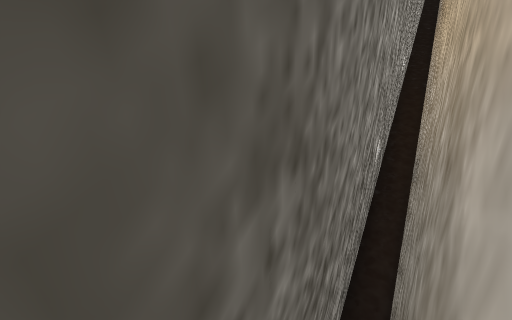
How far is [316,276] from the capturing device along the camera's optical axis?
636 mm

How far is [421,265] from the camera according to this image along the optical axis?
0.621 m

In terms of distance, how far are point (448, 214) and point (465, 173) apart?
7.6 cm

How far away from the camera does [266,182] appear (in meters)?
0.304

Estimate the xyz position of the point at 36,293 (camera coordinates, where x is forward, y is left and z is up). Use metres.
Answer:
(0.118, 0.065, -0.039)

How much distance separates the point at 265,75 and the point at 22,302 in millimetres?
189

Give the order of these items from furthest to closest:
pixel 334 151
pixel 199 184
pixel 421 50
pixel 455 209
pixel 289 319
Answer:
pixel 421 50, pixel 334 151, pixel 289 319, pixel 455 209, pixel 199 184

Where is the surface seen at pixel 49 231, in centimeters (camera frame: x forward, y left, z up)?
(11.8, 6.1, -2.1)

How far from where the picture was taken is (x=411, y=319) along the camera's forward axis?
610mm

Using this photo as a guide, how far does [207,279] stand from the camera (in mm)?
233

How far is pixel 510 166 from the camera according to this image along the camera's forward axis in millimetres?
228

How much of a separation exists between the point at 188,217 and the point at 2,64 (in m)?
0.117

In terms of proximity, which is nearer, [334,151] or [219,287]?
[219,287]

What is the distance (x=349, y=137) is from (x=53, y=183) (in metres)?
0.622

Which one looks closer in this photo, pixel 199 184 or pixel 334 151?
pixel 199 184

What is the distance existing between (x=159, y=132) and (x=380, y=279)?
1409 mm

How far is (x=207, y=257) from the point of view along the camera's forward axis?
0.227 metres

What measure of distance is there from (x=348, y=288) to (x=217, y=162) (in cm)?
130.0

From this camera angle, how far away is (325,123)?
1.555 ft

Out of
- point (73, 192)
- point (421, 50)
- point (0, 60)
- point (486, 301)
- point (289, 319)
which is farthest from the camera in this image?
point (421, 50)

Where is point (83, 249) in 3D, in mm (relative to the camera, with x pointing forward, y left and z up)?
(133, 57, -30)

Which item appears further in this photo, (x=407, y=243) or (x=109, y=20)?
(x=407, y=243)

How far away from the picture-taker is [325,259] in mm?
699
